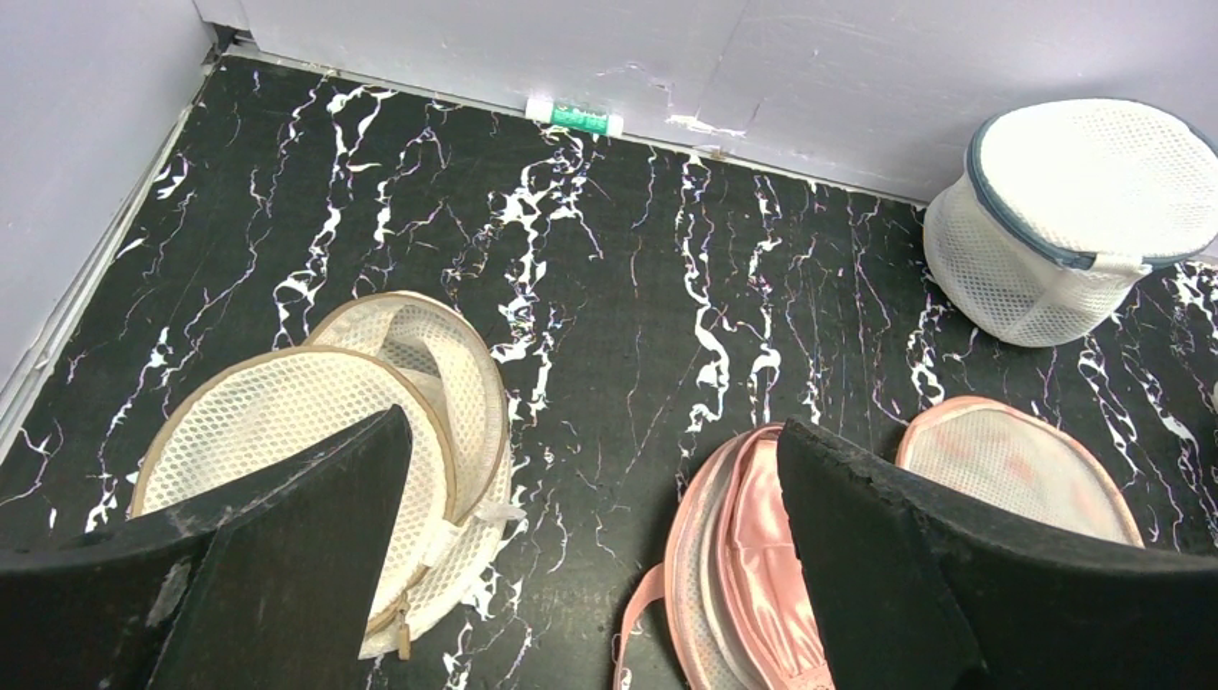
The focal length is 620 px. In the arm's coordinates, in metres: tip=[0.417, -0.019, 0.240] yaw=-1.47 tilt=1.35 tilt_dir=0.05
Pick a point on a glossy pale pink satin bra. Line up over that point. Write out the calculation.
Glossy pale pink satin bra: at (724, 581)
Going straight down, the gripper lands at: (512, 563)
Error right in the image ~ 0.108 m
Error up in the image ~ -0.011 m
Image right, in the arm's axes = (cos(yaw), sin(yaw)) = (cos(-1.47), sin(-1.47)) = (0.101, -0.995)
Image up, in the arm's axes = (-sin(yaw), cos(yaw)) = (0.995, 0.101)
Move = error right * image right + error up * image up = 0.108 * (0.101, -0.995) + (-0.011) * (0.995, 0.101) = (0.000, -0.109) m
New position = tip + move = (0.417, -0.019) + (0.000, -0.109) = (0.417, -0.128) m
Length of the move = sqrt(0.000**2 + (-0.109)**2) = 0.109 m
Lined up before the move (within 0.02 m)? 0.109 >= 0.02, so no
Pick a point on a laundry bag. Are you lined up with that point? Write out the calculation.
Laundry bag: at (1080, 204)
Going straight down, the gripper lands at: (512, 563)
Error right in the image ~ 0.349 m
Error up in the image ~ 0.222 m
Image right, in the arm's axes = (cos(yaw), sin(yaw)) = (cos(-1.47), sin(-1.47)) = (0.101, -0.995)
Image up, in the arm's axes = (-sin(yaw), cos(yaw)) = (0.995, 0.101)
Move = error right * image right + error up * image up = 0.349 * (0.101, -0.995) + 0.222 * (0.995, 0.101) = (0.256, -0.325) m
New position = tip + move = (0.417, -0.019) + (0.256, -0.325) = (0.673, -0.344) m
Length of the move = sqrt(0.256**2 + (-0.325)**2) = 0.414 m
Lined up (within 0.02 m)? 0.414 >= 0.02, so no
